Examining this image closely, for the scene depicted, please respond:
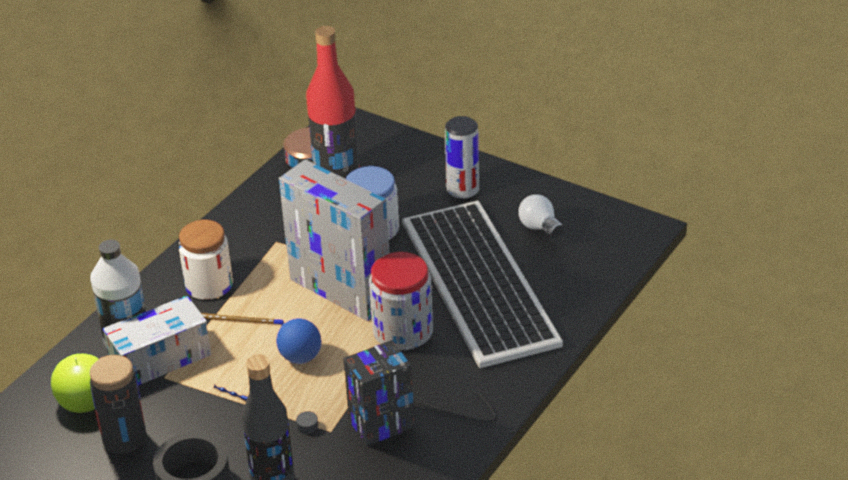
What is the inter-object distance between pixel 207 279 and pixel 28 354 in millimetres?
1163

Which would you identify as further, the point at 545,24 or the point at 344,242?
the point at 545,24

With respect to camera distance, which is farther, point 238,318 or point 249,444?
point 238,318

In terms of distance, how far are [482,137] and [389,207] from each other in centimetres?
152.0

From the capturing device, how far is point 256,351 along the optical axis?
2.565 metres

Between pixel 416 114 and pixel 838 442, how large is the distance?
1.414 m

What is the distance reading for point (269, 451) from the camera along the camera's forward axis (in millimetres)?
2272

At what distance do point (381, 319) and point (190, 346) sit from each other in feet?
0.924

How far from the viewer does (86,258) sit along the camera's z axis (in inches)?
153.45

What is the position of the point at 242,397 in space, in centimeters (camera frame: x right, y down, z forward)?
(-26.0, 22.6, 248.2)

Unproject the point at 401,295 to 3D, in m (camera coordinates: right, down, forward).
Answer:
(-0.032, 0.080, 2.488)

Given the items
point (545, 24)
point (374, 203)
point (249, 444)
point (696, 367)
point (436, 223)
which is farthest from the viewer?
point (545, 24)

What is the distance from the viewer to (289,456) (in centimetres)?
230.4

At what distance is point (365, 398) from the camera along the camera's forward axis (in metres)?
2.351

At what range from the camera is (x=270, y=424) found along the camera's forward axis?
7.367 feet

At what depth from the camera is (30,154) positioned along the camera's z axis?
4212 mm

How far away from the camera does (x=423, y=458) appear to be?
2387 mm
